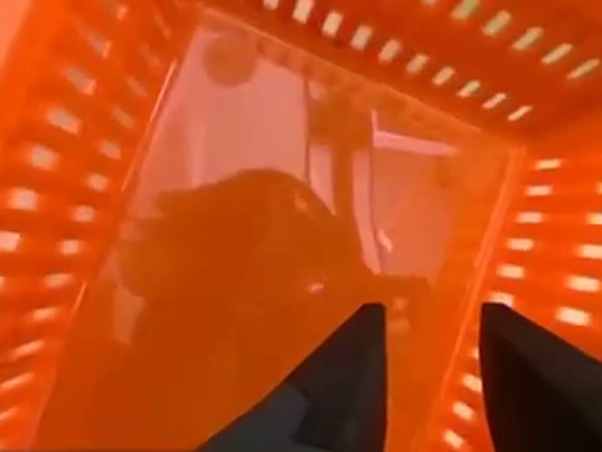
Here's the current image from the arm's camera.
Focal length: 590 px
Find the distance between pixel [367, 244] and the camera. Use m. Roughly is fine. 0.16 m or so.
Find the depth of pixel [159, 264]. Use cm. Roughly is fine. Depth: 16 cm.
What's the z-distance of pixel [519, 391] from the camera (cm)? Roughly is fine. Roughly 8 cm from the viewpoint.
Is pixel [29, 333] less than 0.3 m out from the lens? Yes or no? yes
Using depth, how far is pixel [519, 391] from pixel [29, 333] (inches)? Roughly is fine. Straight line: 4 in.
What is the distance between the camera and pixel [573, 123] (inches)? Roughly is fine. Estimated at 6 in.
